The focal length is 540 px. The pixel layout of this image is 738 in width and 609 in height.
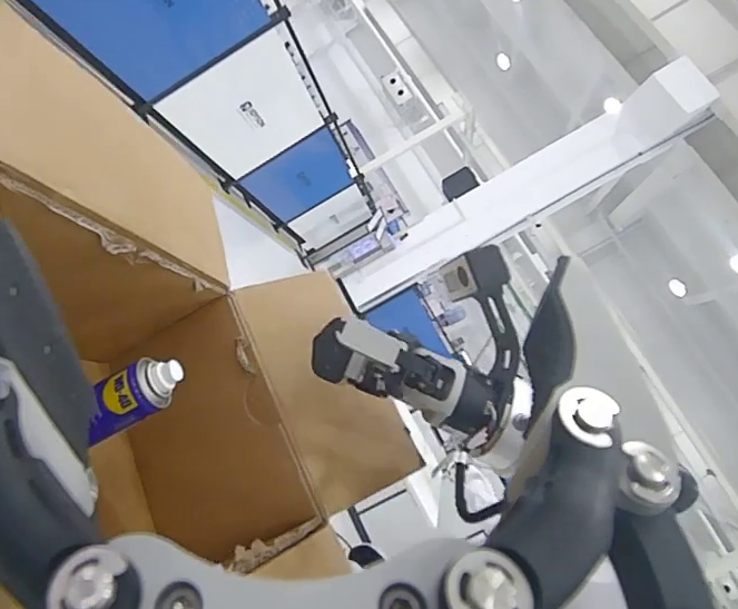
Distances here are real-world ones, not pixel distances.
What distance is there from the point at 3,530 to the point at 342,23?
25.854ft

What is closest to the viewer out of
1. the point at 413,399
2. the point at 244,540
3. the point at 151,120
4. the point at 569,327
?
the point at 569,327

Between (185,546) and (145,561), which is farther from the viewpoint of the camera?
(185,546)

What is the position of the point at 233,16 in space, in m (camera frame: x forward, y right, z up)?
(2.653, -0.722, 1.571)

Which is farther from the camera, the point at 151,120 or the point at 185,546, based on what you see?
the point at 151,120

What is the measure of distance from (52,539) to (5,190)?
0.907ft

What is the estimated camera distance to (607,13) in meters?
5.24

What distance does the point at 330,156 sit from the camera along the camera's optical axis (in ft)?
14.55

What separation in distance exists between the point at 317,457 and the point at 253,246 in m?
3.87

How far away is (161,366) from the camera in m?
0.41

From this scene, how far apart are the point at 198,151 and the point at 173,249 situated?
3599mm

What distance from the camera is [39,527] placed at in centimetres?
6.4

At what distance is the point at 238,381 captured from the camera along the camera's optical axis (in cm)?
51.8

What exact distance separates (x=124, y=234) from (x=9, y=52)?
0.14 m

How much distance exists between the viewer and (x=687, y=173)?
5581 millimetres

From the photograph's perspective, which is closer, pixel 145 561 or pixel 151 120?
pixel 145 561

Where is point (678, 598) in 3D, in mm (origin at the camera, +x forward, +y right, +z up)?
(76, 39, -38)

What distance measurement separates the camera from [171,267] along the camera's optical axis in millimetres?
438

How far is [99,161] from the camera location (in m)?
0.35

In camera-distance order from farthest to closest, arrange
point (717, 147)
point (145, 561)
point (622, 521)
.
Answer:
point (717, 147) → point (622, 521) → point (145, 561)

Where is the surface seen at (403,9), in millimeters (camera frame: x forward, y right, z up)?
(7069, 521, 4105)

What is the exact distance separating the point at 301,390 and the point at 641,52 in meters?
5.92

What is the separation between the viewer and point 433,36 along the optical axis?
700.1 centimetres
